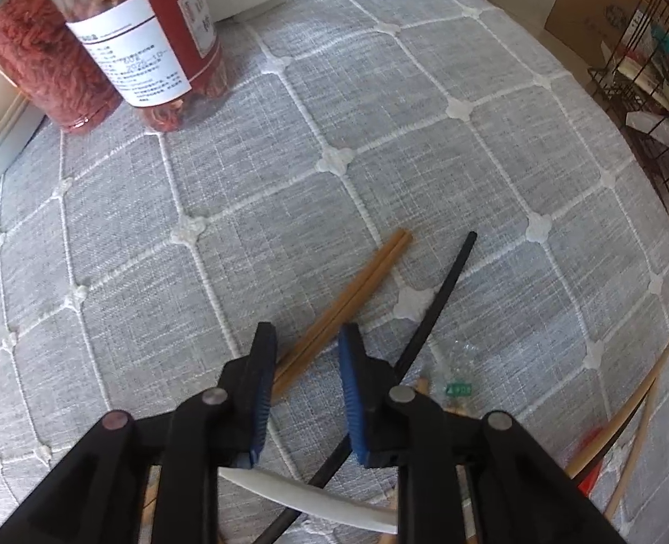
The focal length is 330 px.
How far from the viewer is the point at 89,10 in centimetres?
6.2

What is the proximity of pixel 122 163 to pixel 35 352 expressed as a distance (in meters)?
0.12

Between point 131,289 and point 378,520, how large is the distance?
0.458 feet

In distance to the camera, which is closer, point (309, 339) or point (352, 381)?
point (352, 381)

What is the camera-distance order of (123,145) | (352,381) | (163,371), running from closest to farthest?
(352,381) < (163,371) < (123,145)

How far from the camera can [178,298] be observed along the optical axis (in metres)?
0.13

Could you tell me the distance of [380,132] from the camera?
0.468 ft

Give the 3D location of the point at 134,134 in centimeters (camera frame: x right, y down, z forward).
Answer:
(-11.0, -7.5, 14.6)

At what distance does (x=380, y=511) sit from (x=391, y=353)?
6.1 cm

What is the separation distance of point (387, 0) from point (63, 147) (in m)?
0.24

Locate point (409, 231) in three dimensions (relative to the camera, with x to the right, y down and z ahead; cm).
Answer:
(3.1, -1.7, 13.4)

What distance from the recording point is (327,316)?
128 millimetres

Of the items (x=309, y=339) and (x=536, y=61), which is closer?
(x=309, y=339)

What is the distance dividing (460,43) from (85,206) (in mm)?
238

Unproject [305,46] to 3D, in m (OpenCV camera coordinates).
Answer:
(-0.014, -0.127, 0.154)

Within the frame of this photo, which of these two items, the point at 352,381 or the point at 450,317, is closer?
the point at 352,381

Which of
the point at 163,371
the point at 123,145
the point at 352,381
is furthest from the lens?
the point at 123,145

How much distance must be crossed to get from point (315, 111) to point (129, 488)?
0.533 feet

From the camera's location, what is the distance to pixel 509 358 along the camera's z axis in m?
0.12

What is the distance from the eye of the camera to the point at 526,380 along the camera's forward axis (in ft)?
0.39

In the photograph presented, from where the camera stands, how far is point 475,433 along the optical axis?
7.2 cm

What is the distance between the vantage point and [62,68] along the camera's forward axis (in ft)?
0.33

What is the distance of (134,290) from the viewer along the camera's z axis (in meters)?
0.13
